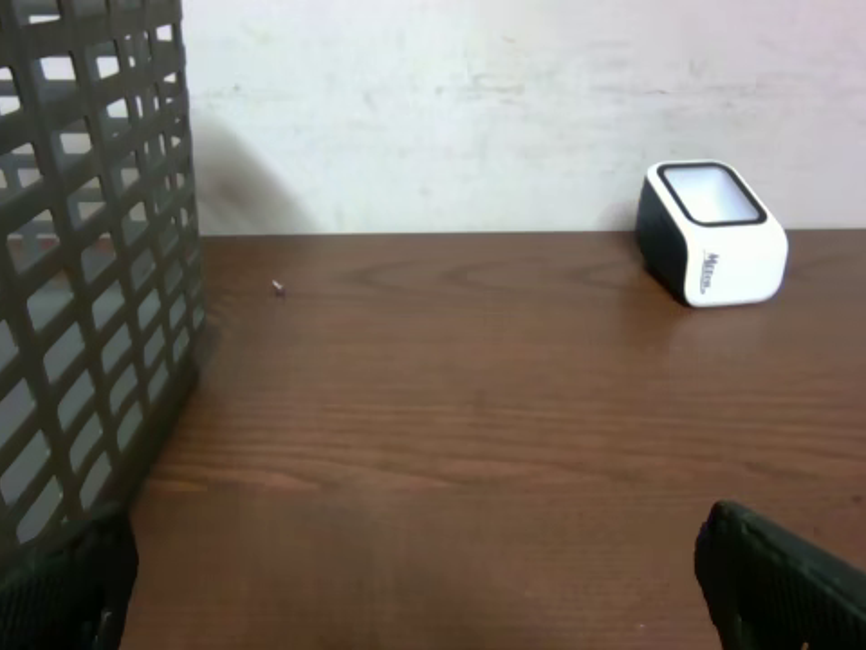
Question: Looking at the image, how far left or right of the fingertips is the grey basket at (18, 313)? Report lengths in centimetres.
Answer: Approximately 12 centimetres to the left.

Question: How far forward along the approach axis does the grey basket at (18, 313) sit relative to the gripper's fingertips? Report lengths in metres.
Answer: Looks like 0.10 metres.

